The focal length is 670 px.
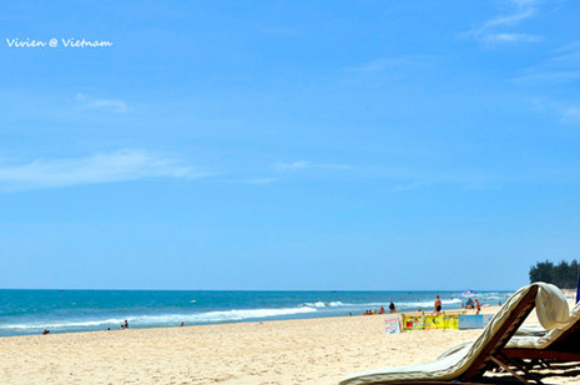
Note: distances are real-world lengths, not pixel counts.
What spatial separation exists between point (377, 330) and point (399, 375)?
22.5 metres

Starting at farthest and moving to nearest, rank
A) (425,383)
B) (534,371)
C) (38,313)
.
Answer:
(38,313) > (534,371) > (425,383)

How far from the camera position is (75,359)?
583 inches

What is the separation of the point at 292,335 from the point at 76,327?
2709 centimetres

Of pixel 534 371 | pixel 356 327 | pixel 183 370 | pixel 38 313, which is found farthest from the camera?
pixel 38 313

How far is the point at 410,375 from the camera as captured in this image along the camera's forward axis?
203 inches

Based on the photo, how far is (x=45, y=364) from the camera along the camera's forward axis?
13751mm

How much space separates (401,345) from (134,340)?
10236mm

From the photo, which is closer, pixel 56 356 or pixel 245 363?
pixel 245 363

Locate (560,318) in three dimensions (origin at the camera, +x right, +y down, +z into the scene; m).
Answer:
(1.93, 0.90, 4.74)

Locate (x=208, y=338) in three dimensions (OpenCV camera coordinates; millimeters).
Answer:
(-2623, 4728, 21500)

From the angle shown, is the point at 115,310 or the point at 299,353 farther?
the point at 115,310

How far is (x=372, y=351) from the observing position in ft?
44.0

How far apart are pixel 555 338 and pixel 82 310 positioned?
72.4 metres

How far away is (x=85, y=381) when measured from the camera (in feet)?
34.6

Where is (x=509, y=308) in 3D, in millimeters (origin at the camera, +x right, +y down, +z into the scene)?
(1596, 845, 4827)

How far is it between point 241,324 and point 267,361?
87.6 ft

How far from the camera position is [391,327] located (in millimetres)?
22097

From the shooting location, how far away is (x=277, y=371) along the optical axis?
1082cm

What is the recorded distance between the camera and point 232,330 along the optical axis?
32.3 m

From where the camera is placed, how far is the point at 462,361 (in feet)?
16.5

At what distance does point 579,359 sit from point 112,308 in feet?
253

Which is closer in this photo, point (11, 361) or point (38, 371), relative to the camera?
point (38, 371)
